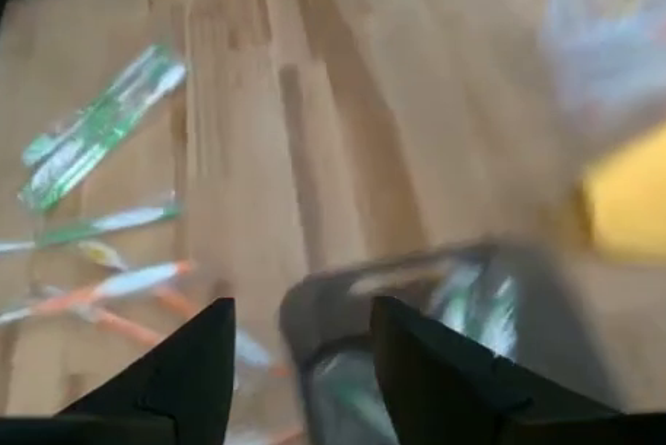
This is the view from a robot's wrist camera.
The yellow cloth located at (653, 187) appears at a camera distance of 11.6 inches.
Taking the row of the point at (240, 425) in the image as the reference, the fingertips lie above it.
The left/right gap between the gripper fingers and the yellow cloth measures 9.2 inches right.
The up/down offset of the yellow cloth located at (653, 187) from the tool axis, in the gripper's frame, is 0.8 inches down.
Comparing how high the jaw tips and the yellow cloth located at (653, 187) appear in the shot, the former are lower.
